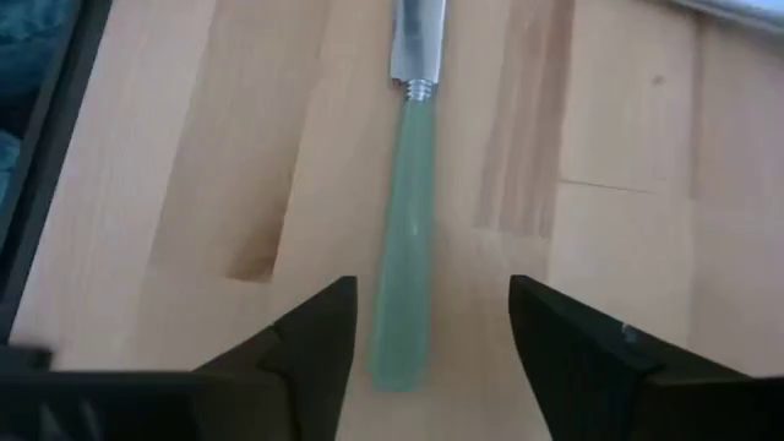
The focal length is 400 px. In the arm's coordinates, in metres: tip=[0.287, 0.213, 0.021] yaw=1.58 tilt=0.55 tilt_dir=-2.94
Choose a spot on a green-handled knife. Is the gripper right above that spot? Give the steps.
Green-handled knife: pixel (406, 282)
Where the gripper would land: (433, 290)
Error right in the picture: about -0.009 m
Error up in the picture: about 0.003 m
Picture right, in the arm's axes = (cos(yaw), sin(yaw)) = (cos(1.58), sin(1.58)) = (-0.009, 1.000)
Picture up, in the arm's axes = (-sin(yaw), cos(yaw)) = (-1.000, -0.009)
Move = error right * picture right + error up * picture up = -0.009 * (-0.009, 1.000) + 0.003 * (-1.000, -0.009) = (-0.003, -0.009) m
Target = tip + move = (0.287, 0.213) + (-0.003, -0.009) = (0.284, 0.204) m
Distance to move = sqrt((-0.003)^2 + (-0.009)^2) = 0.009 m
Lined up (within 0.02 m)? 0.009 < 0.02, so yes
